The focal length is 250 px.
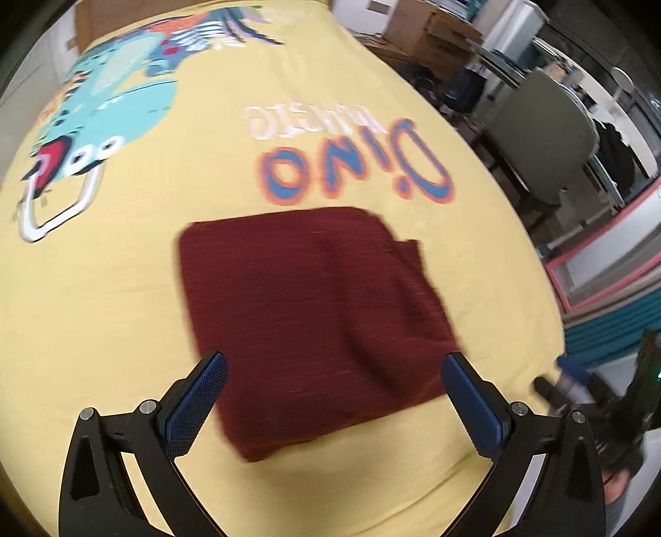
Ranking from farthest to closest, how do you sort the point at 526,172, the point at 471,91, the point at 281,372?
the point at 471,91, the point at 526,172, the point at 281,372

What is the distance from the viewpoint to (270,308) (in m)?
0.217

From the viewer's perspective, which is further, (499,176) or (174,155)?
(499,176)

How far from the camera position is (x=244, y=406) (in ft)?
0.591

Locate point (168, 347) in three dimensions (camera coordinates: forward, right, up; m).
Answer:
(0.203, -0.158, -0.067)

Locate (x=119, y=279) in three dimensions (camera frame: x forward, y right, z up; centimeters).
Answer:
(20.9, -23.6, -0.2)

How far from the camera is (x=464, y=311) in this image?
0.966 feet

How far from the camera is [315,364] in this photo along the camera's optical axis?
21.3cm

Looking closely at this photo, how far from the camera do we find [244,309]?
0.687 feet

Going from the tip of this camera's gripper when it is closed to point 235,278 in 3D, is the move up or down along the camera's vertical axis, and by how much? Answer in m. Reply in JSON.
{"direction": "up", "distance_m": 0.034}

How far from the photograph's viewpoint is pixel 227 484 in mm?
169

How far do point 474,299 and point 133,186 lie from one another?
49.5 centimetres

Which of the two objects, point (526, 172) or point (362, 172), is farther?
point (526, 172)

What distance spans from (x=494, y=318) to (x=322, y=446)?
0.282 m

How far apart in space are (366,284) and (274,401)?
0.464ft

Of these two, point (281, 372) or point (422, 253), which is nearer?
point (281, 372)

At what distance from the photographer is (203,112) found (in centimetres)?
33.1

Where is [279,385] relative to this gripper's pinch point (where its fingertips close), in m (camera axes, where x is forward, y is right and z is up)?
(0.065, -0.043, -0.055)

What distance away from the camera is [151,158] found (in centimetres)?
27.5

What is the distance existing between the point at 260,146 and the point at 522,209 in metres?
1.014

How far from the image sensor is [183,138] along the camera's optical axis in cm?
29.9

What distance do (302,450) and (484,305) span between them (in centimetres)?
29.3

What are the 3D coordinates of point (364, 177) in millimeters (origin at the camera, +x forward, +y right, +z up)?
(333, 46, 141)

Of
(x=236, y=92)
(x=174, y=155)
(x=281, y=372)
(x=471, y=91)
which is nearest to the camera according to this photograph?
(x=281, y=372)

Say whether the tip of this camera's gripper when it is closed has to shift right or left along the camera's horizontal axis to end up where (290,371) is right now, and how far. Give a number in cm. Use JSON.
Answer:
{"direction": "left", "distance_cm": 3.4}

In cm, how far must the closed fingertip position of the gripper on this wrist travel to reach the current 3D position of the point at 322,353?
9.4

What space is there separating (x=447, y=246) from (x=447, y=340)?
0.136 m
